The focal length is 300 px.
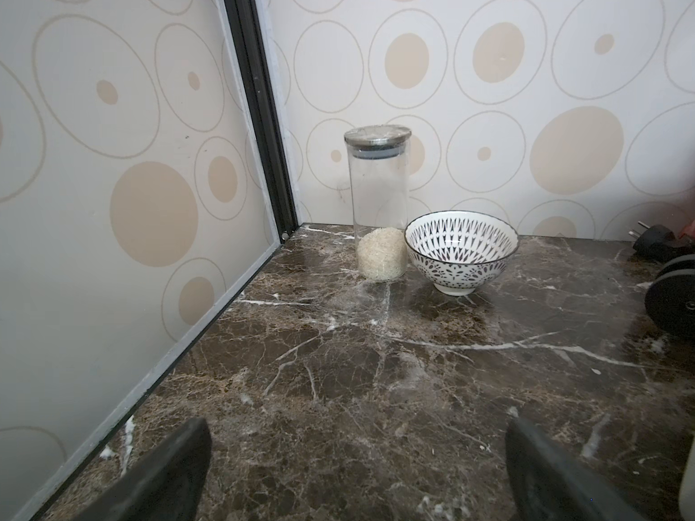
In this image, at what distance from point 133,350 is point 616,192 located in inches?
24.13

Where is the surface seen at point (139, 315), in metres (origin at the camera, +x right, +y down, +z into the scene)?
(-0.216, 0.053, 0.322)

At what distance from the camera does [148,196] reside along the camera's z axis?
12.73 inches

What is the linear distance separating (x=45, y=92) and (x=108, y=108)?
45mm

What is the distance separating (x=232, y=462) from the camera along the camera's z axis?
209mm

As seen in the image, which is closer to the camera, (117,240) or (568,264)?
(117,240)

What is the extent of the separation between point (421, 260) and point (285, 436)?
18.3 centimetres

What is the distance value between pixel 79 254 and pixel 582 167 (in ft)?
1.87

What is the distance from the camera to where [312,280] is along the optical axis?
377mm

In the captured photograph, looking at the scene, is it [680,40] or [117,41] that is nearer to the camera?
[117,41]

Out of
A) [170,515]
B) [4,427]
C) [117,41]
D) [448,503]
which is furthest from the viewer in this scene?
[117,41]

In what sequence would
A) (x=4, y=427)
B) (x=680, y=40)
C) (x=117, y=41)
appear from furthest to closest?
1. (x=680, y=40)
2. (x=117, y=41)
3. (x=4, y=427)

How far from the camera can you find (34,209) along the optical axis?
237 millimetres

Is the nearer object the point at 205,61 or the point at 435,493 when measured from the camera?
the point at 435,493

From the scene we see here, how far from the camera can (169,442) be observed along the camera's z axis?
82mm

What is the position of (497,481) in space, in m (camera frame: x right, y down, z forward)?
(0.093, 0.128, 0.181)

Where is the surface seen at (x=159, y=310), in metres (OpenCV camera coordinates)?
(-0.209, 0.052, 0.344)

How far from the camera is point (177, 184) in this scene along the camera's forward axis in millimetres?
357

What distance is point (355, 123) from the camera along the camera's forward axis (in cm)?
45.5

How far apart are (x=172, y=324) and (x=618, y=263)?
528mm

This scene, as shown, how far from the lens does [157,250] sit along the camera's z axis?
338mm

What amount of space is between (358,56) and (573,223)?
0.38m

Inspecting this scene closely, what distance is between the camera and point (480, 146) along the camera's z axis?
420mm
